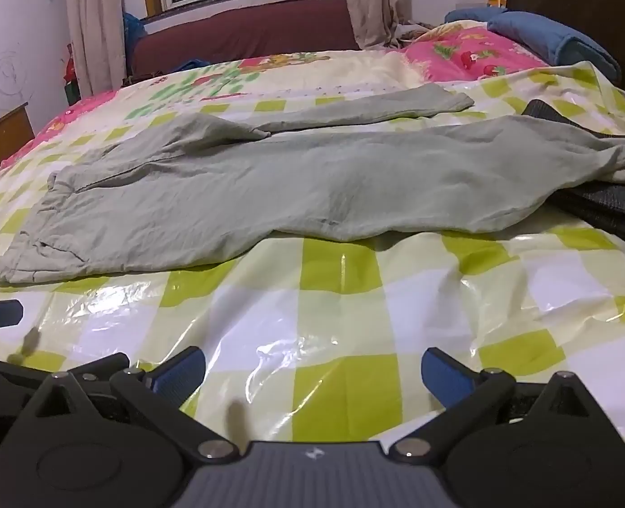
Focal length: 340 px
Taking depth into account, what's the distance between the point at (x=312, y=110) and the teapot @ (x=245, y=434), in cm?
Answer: I don't see any teapot in this image.
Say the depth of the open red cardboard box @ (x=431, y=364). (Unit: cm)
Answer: There isn't an open red cardboard box in this view.
